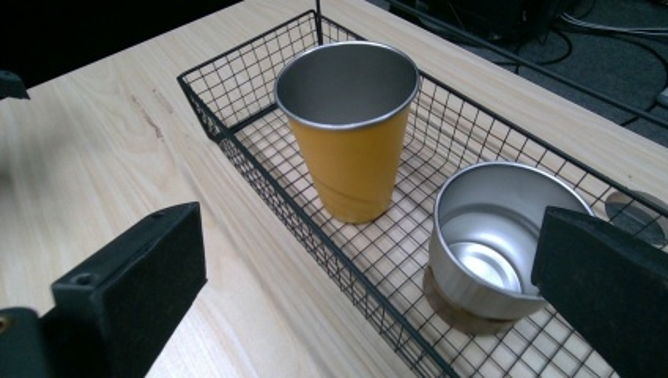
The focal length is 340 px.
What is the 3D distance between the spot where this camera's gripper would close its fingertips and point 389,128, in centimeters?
8.5

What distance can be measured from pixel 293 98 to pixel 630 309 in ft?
0.654

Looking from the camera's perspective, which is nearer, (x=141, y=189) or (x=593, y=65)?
(x=141, y=189)

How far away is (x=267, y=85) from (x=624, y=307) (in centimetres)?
37.7

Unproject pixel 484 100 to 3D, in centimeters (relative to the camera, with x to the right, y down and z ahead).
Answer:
(15.5, -9.1, 35.0)

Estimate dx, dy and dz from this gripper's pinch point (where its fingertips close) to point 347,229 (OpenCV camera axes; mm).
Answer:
(2, 25, 159)

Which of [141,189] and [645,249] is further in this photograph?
[141,189]

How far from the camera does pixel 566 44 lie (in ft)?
4.858

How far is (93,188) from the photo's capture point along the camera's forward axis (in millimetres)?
317

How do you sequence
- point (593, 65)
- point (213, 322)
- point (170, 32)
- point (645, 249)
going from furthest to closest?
point (593, 65), point (170, 32), point (213, 322), point (645, 249)

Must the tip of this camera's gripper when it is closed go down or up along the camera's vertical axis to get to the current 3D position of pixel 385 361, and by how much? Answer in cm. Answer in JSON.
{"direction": "down", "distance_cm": 10.2}

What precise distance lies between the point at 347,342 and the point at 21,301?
9.68 inches

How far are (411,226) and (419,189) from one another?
0.037m

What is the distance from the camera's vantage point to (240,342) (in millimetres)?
228

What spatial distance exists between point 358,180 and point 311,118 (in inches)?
2.62

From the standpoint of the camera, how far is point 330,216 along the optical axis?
0.279 metres

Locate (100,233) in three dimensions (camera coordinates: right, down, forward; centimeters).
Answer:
(-19.7, 3.8, 28.7)

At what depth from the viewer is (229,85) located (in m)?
0.395

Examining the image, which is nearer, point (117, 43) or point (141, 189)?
point (141, 189)

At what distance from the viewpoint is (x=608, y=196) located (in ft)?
0.898

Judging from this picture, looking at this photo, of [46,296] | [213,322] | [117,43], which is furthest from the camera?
[117,43]

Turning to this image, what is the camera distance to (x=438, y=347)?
21.7 centimetres

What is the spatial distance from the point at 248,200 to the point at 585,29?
6.123 feet

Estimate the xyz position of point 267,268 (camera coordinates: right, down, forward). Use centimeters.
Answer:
(-5.0, 6.0, 25.7)

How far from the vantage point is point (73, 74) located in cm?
43.1

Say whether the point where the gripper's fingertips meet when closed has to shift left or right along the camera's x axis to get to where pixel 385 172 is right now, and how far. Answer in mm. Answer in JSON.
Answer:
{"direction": "right", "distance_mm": 24}

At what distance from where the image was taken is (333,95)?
252mm
